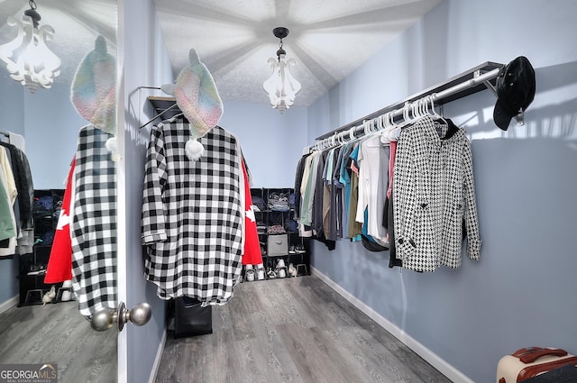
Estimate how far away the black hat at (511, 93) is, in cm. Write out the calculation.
Edge pixels: (514, 58), (507, 129)
True size ~ 33.3 cm
Size in pixels = sqrt((514 - 507)**2 + (129 - 58)**2) = 71 px
Focal length ~ 290 px
Depth = focal length * true size / size in pixels = 290 * 33.3 / 71 = 136.0 cm
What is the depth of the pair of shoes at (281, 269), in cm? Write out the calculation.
Edge pixels: (280, 258), (281, 278)
True size ~ 27.1 cm
Size in pixels = sqrt((281 - 280)**2 + (278 - 258)**2) = 20 px
Depth = focal length * true size / size in pixels = 290 * 27.1 / 20 = 392.9 cm
